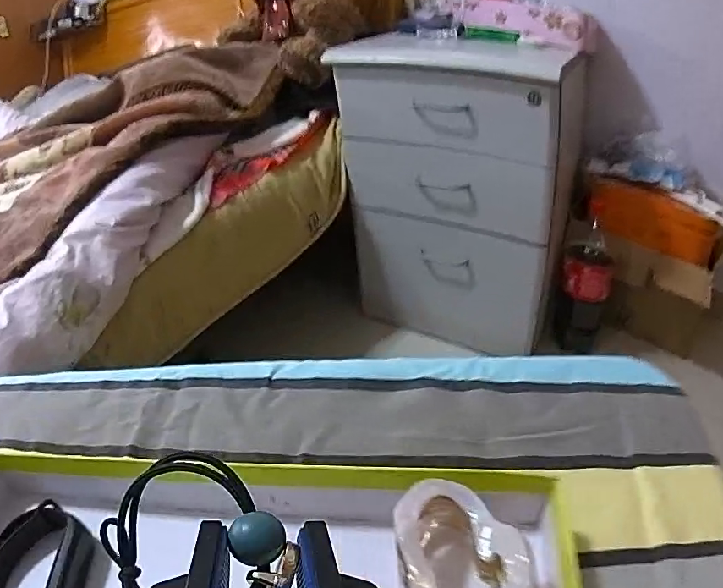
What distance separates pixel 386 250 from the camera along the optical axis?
1021mm

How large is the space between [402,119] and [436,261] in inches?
10.71

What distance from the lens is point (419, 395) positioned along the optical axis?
0.270 m

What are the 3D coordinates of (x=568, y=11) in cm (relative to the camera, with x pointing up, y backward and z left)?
(57.7, -87.3, -43.2)

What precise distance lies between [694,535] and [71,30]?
2162 mm

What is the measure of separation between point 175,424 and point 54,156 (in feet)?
2.992

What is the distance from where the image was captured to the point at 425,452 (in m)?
0.239

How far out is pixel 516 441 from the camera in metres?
0.243

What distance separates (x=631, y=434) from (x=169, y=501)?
9.23 inches

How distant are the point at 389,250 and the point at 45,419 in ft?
2.645

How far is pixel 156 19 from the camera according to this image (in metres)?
1.471

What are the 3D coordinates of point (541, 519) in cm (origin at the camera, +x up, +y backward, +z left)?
(-8.9, -19.7, -8.0)

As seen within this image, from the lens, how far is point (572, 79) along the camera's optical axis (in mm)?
812

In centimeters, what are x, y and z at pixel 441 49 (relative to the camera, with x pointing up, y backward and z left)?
(41.9, -81.5, -15.1)

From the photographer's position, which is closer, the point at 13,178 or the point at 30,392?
the point at 30,392

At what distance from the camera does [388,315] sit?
3.633 ft

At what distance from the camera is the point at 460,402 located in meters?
0.265

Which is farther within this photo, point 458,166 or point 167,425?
point 458,166

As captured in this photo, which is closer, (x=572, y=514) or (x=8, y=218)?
(x=572, y=514)

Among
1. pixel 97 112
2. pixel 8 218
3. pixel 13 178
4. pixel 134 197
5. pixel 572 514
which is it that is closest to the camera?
pixel 572 514

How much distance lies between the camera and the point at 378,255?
3.404 feet

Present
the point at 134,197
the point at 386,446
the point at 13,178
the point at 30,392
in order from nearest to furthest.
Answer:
1. the point at 386,446
2. the point at 30,392
3. the point at 134,197
4. the point at 13,178

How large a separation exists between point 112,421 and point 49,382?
73 millimetres
